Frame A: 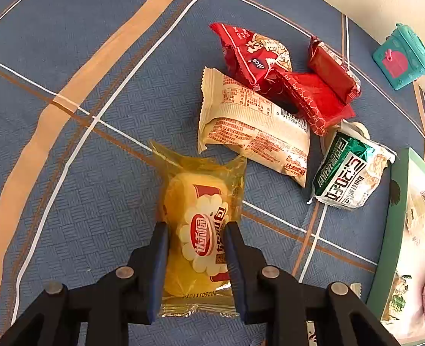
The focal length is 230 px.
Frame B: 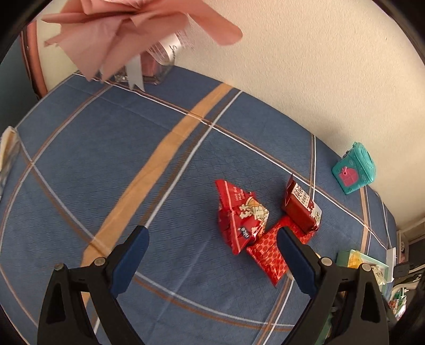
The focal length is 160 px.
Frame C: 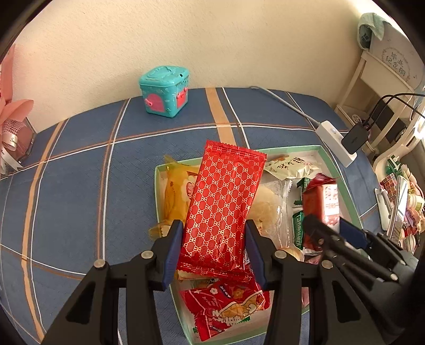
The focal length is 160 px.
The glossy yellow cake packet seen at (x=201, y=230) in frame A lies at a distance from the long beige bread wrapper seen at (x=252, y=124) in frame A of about 7.4 centimetres.
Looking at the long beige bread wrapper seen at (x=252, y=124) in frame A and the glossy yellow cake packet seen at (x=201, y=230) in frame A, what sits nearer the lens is the glossy yellow cake packet.
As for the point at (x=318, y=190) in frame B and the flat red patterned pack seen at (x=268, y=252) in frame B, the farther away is the point at (x=318, y=190) in frame B.
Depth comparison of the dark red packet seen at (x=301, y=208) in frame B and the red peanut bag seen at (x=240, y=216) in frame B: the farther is the dark red packet.
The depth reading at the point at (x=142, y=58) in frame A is 17.9 centimetres.
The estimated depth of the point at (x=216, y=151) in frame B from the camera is 22.7 centimetres.
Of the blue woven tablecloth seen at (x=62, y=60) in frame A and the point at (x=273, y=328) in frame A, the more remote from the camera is the blue woven tablecloth seen at (x=62, y=60) in frame A.
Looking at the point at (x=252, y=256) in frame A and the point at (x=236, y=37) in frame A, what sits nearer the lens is the point at (x=252, y=256) in frame A.
